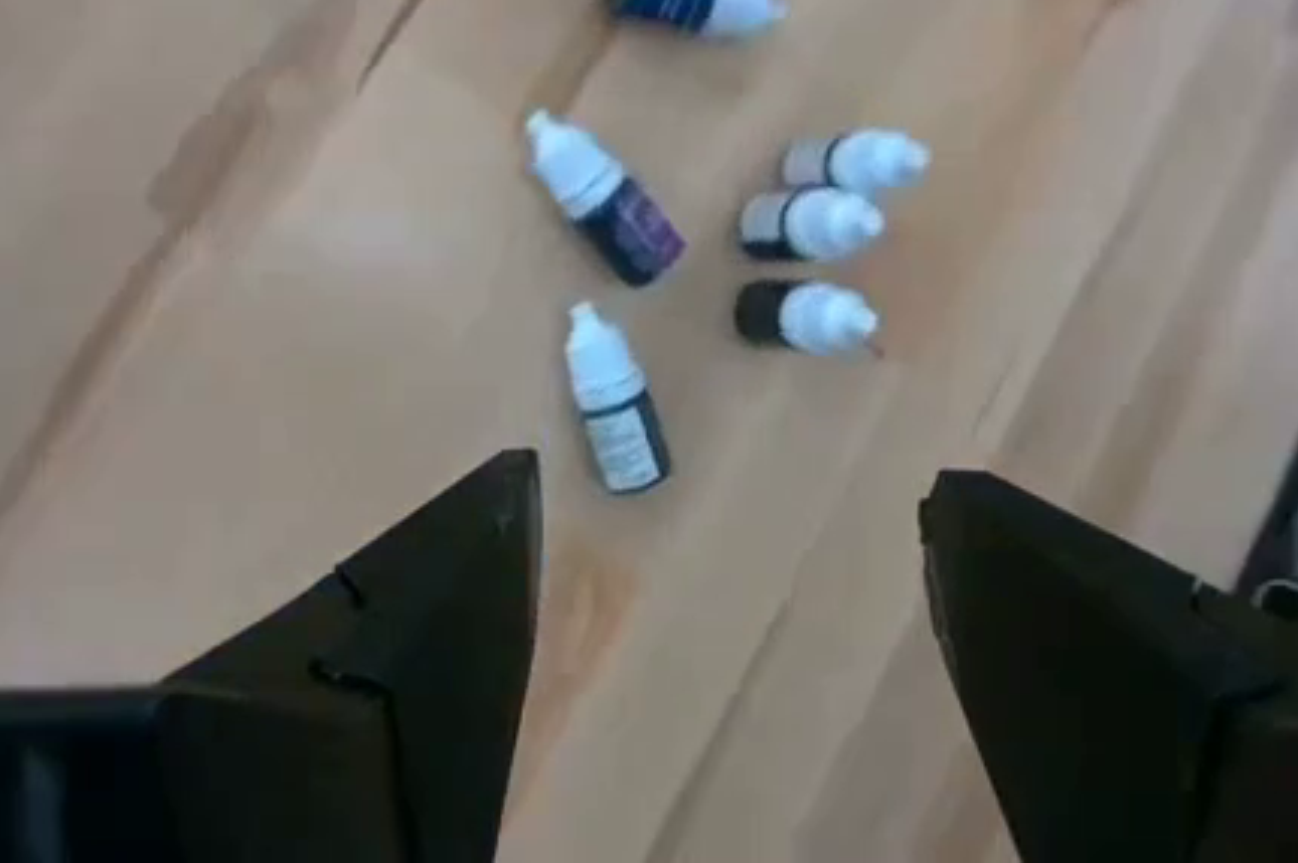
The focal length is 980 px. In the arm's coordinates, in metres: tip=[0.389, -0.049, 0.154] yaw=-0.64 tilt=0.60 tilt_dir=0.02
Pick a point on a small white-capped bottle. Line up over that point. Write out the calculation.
Small white-capped bottle: at (810, 224)
Where the gripper would land: (416, 412)
Gap right in the picture ≈ 0.087 m
Gap up in the picture ≈ 0.045 m
Picture right, in the arm's axes = (cos(yaw), sin(yaw)) = (cos(-0.64), sin(-0.64)) = (0.802, -0.597)
Picture up, in the arm's axes = (-sin(yaw), cos(yaw)) = (0.597, 0.802)
Move = gap right × picture right + gap up × picture up = 0.087 × (0.802, -0.597) + 0.045 × (0.597, 0.802) = (0.097, -0.016) m
Goal = tip + move = (0.389, -0.049) + (0.097, -0.016) = (0.486, -0.065) m
Length of the move = √(0.097² + (-0.016)²) = 0.098 m
Lined up before moving (within 0.02 m)? 0.098 ≥ 0.02, so no
